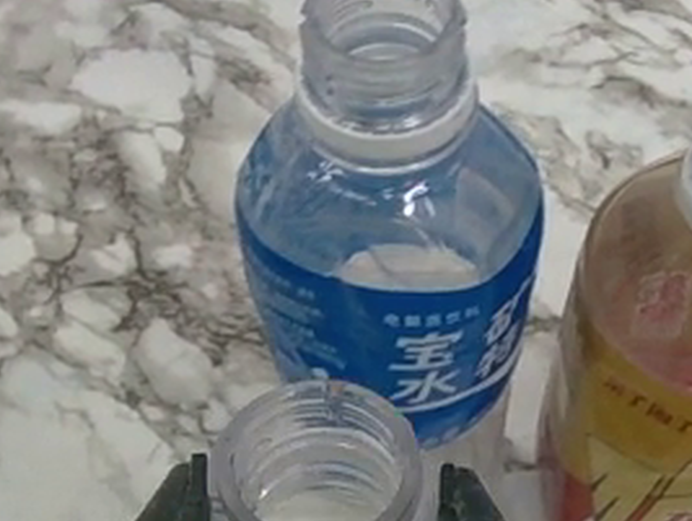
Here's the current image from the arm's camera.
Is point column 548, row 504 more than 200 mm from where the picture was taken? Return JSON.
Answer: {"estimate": true}
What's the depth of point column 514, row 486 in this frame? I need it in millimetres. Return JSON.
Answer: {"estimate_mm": 335}
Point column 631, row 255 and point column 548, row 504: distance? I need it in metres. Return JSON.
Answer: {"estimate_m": 0.114}
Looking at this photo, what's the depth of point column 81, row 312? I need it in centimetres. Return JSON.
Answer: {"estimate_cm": 39.5}
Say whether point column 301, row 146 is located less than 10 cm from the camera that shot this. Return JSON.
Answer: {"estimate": false}
